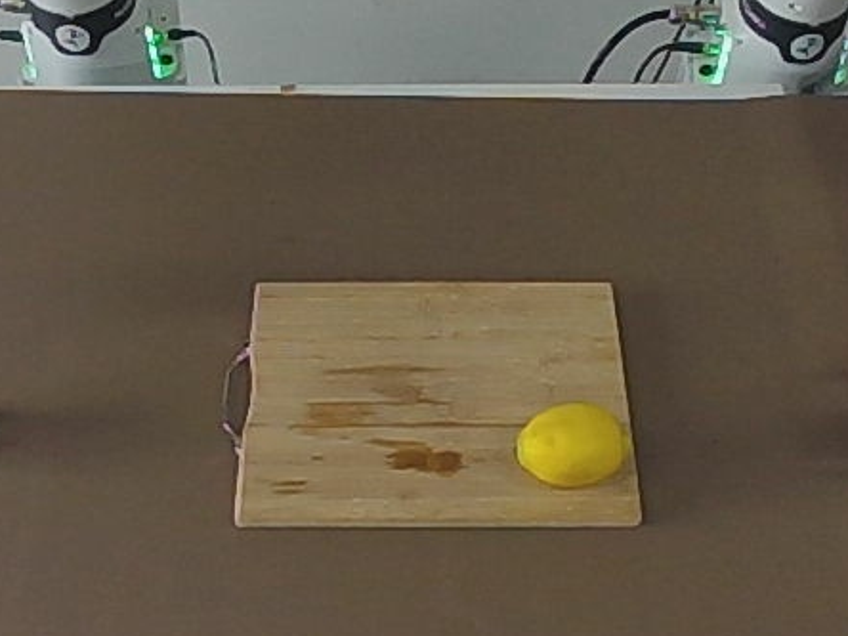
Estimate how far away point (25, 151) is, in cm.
119.8
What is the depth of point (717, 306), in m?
1.093
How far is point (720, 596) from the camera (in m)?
0.925
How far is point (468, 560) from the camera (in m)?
0.939
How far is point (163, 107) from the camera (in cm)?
124.2
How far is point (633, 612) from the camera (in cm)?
91.7
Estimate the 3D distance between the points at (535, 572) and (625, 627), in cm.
8.1
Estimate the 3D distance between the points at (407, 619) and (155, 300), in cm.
38.6
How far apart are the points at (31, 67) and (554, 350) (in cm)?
73.9
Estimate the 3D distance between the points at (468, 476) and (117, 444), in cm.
30.0
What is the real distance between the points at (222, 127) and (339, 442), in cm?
41.1
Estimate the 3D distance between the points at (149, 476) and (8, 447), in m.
0.126
